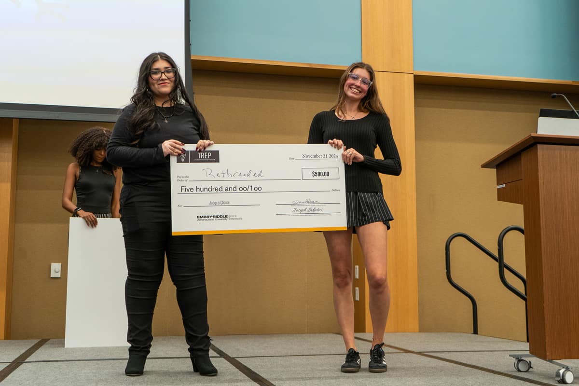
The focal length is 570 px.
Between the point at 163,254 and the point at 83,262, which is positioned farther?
the point at 83,262

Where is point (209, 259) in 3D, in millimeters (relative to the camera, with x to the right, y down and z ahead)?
(-608, 505, 4328)

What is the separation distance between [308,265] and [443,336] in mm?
1136

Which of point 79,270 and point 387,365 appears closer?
point 387,365

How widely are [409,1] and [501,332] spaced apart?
2.85 metres

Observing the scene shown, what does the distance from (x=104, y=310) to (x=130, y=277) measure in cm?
123

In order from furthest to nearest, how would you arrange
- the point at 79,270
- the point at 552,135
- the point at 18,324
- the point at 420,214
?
the point at 420,214 > the point at 18,324 > the point at 79,270 > the point at 552,135

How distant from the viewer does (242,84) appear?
14.8 ft

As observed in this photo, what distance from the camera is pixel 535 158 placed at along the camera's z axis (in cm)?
213

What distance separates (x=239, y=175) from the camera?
2.27 meters

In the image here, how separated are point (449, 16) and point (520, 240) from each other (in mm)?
1994

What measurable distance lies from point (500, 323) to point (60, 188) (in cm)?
369

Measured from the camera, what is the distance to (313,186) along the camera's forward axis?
233 centimetres

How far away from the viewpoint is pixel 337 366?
2.46 meters

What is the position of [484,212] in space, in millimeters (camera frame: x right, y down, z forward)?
(1678, 164, 4902)

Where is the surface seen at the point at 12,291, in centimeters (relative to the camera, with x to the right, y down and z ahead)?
(-196, 70, 404)

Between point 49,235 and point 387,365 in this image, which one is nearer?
point 387,365

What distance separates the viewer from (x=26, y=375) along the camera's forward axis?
7.33 feet

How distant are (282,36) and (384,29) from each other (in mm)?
833

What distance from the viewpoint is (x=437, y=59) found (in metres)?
4.70

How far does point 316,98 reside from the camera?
183 inches

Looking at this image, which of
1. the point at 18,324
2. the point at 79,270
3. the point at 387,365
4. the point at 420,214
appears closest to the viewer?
the point at 387,365

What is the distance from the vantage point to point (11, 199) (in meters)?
3.98
